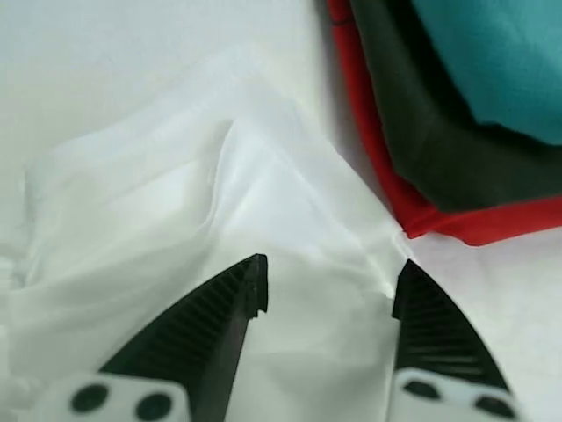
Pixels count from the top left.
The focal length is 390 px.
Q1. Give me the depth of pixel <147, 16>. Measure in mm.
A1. 176

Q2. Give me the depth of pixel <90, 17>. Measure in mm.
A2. 179

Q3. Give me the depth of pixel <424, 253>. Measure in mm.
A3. 147

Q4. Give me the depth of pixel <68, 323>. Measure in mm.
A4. 152

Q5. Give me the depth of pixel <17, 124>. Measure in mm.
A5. 173

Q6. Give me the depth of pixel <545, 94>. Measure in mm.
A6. 94

